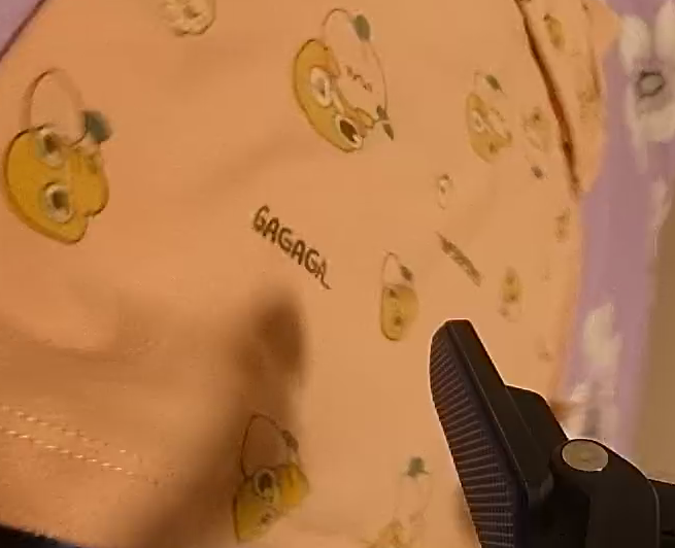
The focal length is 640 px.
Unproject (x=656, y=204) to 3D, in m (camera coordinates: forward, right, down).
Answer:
(0.973, 0.532, -0.099)

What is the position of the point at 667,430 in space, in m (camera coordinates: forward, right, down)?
(1.216, 0.696, 0.352)

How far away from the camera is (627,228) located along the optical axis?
74.1cm

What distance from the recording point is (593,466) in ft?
0.270

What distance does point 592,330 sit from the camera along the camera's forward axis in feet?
1.815

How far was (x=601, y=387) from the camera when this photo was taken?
0.633 meters

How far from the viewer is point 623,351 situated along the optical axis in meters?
0.766

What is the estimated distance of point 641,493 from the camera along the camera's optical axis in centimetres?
7.6

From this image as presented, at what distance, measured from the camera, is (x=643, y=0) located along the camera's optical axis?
707 millimetres

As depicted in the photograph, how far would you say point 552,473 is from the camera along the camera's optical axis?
3.24 inches

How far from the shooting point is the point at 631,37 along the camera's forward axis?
0.737 m

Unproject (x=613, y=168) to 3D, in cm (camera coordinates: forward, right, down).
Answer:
(65.5, 30.5, -10.7)
